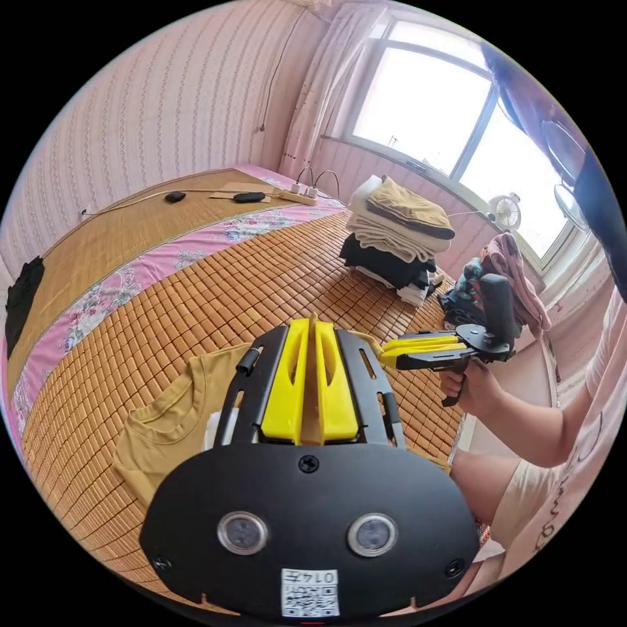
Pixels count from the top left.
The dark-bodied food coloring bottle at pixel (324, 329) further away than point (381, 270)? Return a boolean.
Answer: I don't see any dark-bodied food coloring bottle in this image.
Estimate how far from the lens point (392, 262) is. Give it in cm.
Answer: 48.5 centimetres
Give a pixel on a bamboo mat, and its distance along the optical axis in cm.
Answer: (215, 287), 42.4 centimetres
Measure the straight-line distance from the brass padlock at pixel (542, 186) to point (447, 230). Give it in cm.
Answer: I can't tell, because I don't see any brass padlock.
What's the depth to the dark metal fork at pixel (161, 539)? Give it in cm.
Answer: I can't spot any dark metal fork.
